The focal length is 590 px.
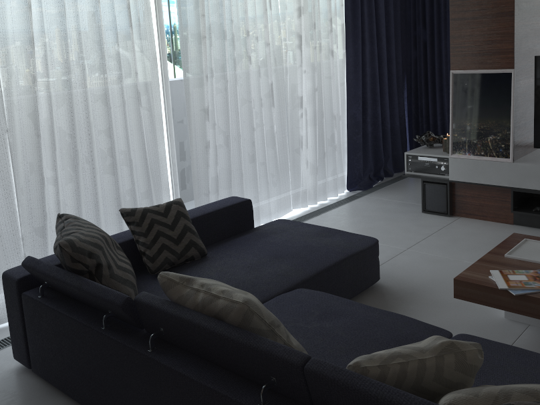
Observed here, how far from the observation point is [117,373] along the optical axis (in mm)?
2355

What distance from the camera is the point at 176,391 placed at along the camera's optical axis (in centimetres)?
210

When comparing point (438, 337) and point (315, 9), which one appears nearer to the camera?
point (438, 337)

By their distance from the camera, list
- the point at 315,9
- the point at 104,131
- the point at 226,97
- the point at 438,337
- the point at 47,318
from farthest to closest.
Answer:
the point at 315,9, the point at 226,97, the point at 104,131, the point at 47,318, the point at 438,337

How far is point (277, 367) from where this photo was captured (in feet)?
5.99

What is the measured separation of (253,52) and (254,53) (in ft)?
0.04

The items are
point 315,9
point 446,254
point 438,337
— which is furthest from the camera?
point 315,9

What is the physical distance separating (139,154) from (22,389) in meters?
1.70

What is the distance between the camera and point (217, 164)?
4.50 metres

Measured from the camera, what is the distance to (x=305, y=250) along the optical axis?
346 centimetres

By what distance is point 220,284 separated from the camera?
2149mm

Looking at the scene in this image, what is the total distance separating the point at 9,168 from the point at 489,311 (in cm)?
280

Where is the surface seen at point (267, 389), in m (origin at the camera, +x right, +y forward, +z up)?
(-0.01, 1.85, -0.56)

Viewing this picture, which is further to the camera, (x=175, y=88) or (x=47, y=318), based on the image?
(x=175, y=88)

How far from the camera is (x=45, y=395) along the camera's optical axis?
2776mm

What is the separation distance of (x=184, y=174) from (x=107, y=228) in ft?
2.76

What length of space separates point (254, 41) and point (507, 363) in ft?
10.5

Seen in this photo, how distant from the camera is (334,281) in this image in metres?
3.32

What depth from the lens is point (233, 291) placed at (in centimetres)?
205

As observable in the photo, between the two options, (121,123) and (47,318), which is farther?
(121,123)

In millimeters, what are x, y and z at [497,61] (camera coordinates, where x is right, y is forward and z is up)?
(1719, 4403, 1060)

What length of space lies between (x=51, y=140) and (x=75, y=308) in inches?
52.1

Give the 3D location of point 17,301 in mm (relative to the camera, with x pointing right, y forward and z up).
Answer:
(-1208, 2859, -468)
